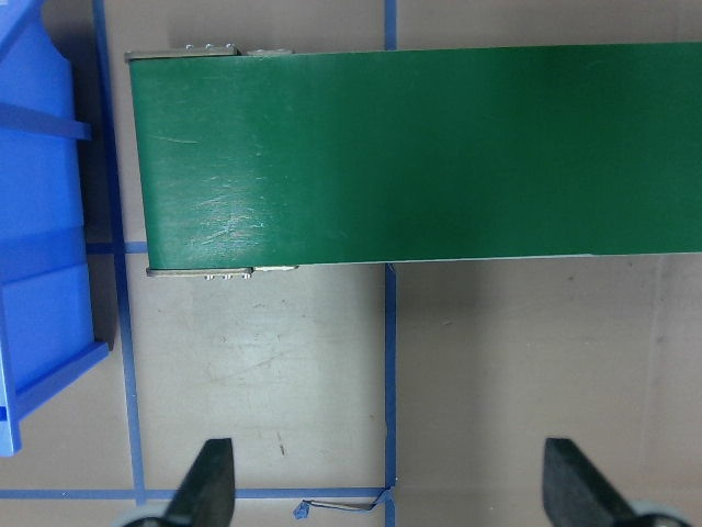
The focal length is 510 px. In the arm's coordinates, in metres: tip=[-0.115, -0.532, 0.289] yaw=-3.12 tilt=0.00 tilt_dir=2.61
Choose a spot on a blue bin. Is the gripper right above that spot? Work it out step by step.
Blue bin: at (49, 346)
Spot straight below the gripper: (369, 291)
Gap right in the picture ≈ -0.247 m
Gap up in the picture ≈ -0.026 m
Picture right, in the arm's axes = (cos(yaw), sin(yaw)) = (cos(-3.12), sin(-3.12)) = (-1.000, -0.022)
Picture up, in the arm's axes = (-sin(yaw), cos(yaw)) = (0.022, -1.000)
Move = gap right × picture right + gap up × picture up = -0.247 × (-1.000, -0.022) + (-0.026) × (0.022, -1.000) = (0.246, 0.031) m
Goal = tip + move = (-0.115, -0.532) + (0.246, 0.031) = (0.131, -0.501) m
Distance to move = √(0.246² + 0.031²) = 0.248 m
Lined up (within 0.02 m)? 0.248 ≥ 0.02, so no
